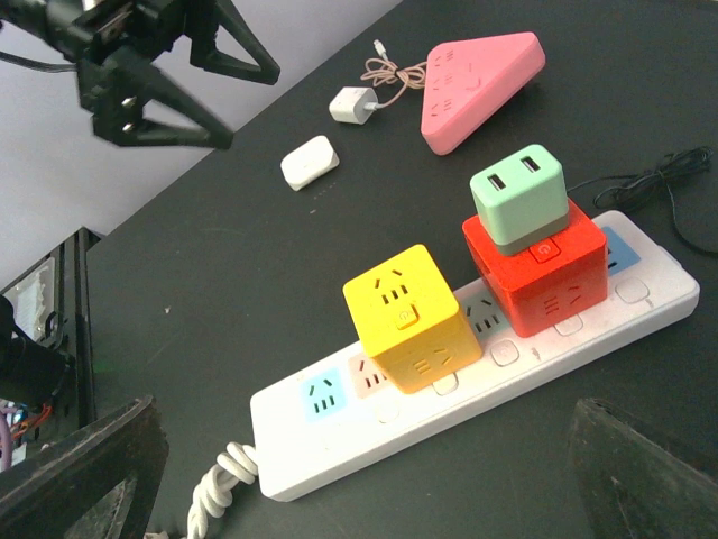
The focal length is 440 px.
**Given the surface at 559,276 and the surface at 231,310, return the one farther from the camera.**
That's the surface at 231,310.

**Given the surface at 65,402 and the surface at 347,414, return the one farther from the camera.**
That's the surface at 65,402.

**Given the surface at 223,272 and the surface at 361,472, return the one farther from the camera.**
That's the surface at 223,272.

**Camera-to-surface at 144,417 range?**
Looks like 0.087 m.

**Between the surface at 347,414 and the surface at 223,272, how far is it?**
The distance is about 0.257 m.

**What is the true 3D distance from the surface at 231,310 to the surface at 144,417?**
Roughly 0.373 m.

